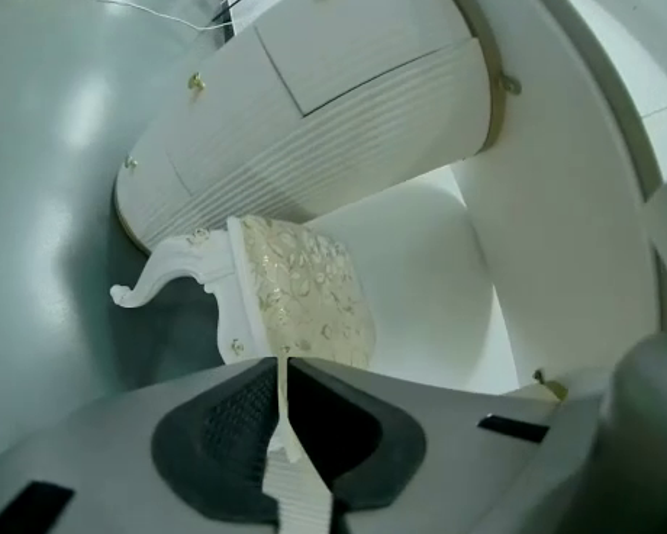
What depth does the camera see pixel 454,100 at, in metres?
0.205 metres
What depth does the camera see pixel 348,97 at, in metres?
0.204 metres
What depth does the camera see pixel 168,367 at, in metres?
0.383 metres
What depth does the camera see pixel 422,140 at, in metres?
0.250 metres
